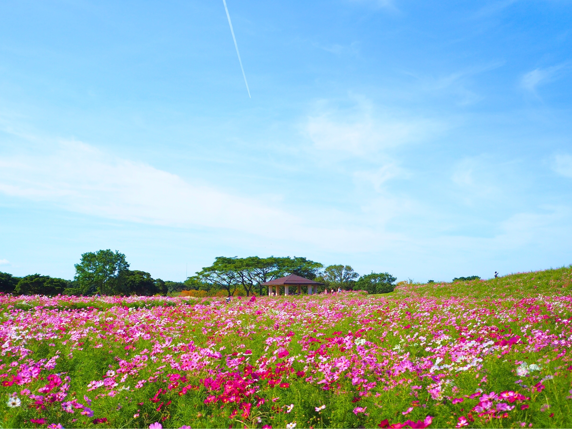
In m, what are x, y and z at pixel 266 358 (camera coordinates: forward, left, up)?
(6.00, 0.32, -2.23)

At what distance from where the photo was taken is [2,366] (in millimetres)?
5272

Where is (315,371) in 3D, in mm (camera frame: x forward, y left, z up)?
(5342, -382, -2138)

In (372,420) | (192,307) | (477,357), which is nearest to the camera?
(372,420)

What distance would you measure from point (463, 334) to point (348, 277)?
51.6 m

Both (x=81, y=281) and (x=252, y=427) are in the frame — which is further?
(x=81, y=281)

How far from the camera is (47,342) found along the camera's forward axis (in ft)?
23.4

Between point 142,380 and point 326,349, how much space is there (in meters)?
3.02

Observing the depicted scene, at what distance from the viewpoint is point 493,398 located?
12.5ft

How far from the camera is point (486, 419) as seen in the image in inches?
146

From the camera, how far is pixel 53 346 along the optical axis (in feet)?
23.0

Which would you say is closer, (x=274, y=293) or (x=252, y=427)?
(x=252, y=427)

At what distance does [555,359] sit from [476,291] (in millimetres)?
20036

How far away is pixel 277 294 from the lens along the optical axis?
38.2 m

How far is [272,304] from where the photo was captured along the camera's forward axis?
1558cm

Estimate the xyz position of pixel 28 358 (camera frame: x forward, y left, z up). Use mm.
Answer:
(6095, 4257, -2395)

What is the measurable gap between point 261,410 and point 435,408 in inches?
75.2

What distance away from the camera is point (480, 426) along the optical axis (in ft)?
12.5

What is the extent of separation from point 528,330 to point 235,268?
1978 inches

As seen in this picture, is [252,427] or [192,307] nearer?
[252,427]

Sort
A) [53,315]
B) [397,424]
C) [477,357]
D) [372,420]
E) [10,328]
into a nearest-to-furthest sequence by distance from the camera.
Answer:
[397,424]
[372,420]
[477,357]
[10,328]
[53,315]

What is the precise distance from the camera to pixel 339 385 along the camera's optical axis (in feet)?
16.3

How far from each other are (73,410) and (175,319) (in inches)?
247
